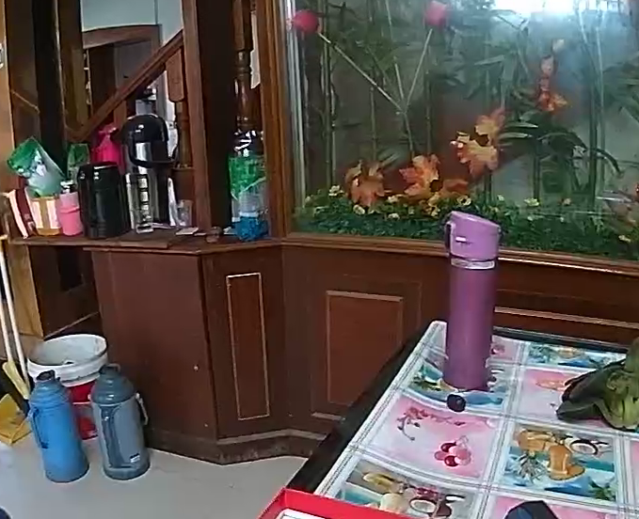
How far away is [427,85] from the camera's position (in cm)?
150.8

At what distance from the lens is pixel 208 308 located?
5.410 ft

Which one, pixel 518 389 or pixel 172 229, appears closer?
pixel 518 389

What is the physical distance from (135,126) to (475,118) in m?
1.094

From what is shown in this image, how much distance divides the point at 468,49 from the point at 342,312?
82.0 centimetres

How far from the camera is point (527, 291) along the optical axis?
1.450 metres

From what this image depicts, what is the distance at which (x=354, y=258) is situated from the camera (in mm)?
1599

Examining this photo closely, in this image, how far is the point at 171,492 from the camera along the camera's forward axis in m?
1.603

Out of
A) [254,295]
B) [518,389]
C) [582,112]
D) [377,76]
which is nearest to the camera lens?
[518,389]

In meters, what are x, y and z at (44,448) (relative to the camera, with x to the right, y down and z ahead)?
(-0.857, 0.576, 1.594)

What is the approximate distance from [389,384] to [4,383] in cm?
191.5

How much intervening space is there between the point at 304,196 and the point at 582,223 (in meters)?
0.798

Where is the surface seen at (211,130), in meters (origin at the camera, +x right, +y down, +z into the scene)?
(-0.318, -0.396, 1.703)

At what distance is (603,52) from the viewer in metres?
1.331

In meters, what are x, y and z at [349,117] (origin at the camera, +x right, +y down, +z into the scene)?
(0.090, -0.403, 1.615)

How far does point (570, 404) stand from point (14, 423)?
2.001 metres

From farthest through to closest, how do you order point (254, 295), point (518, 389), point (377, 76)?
point (254, 295) → point (377, 76) → point (518, 389)

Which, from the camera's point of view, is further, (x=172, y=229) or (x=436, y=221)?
(x=172, y=229)

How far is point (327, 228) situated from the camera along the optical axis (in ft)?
5.491

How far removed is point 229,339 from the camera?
1698 mm

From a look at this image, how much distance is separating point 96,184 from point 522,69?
4.167ft

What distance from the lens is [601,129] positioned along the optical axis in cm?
138.9

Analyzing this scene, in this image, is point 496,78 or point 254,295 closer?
point 496,78
